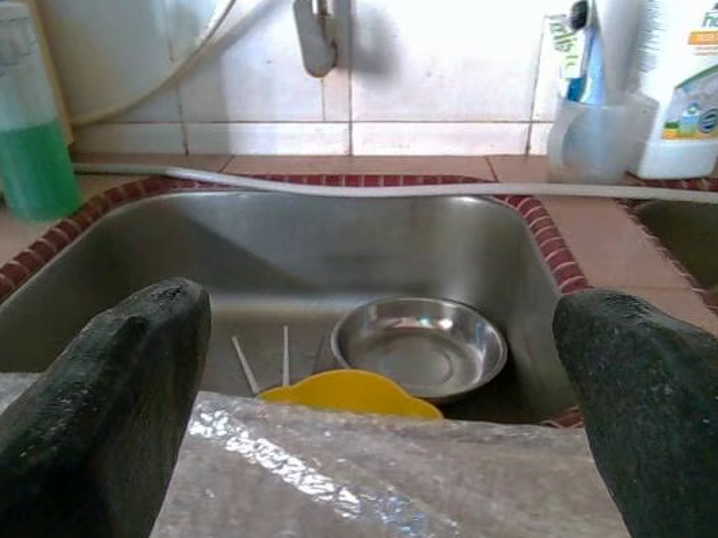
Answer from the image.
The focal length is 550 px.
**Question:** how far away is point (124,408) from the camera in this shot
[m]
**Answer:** approx. 0.065m

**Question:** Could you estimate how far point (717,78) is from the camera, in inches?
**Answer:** approx. 19.4in

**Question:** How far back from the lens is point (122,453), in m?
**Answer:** approx. 0.064m

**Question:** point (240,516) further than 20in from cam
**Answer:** no

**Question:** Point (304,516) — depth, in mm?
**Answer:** approx. 199mm

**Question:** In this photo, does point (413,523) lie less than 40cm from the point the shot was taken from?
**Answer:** yes

